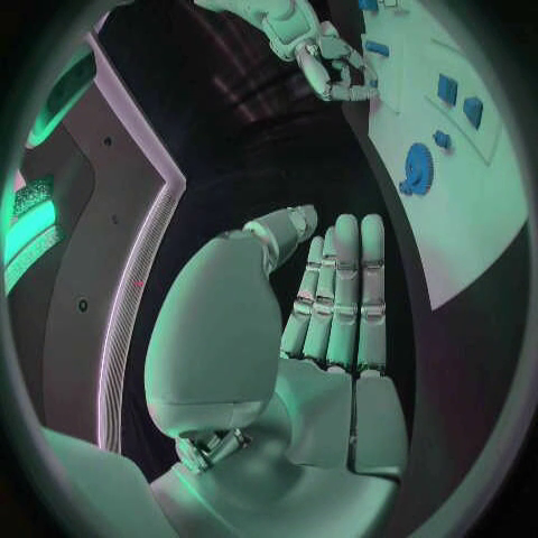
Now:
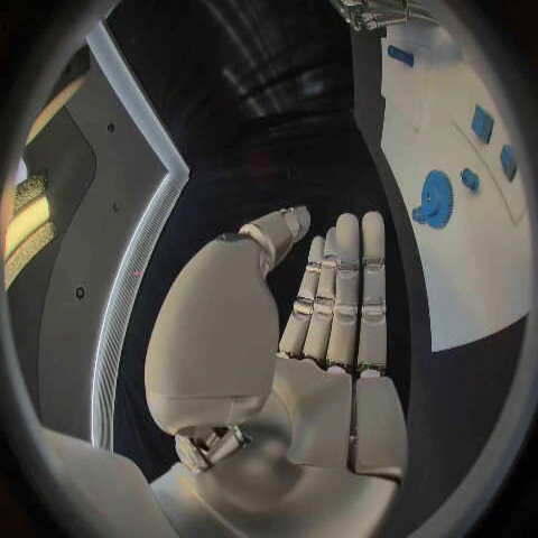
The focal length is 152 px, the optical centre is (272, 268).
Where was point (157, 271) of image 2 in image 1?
[158, 280]
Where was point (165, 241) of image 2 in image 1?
[165, 250]
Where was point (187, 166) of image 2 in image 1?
[184, 176]
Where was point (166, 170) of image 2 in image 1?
[164, 181]
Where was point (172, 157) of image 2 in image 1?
[169, 168]
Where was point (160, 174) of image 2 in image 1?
[158, 185]
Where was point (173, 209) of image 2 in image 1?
[171, 218]
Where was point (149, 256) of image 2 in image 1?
[150, 266]
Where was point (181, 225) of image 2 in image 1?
[180, 234]
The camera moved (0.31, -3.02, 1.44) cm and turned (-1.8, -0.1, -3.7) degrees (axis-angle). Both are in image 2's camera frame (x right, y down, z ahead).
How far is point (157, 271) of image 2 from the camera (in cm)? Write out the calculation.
Same point in image 1: (158, 280)
Lens distortion: too large to triangulate
Depth ≈ 96.3 cm
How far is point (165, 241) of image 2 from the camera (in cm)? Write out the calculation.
Same point in image 1: (165, 250)
Lens distortion: too large to triangulate
Depth ≈ 105.7 cm
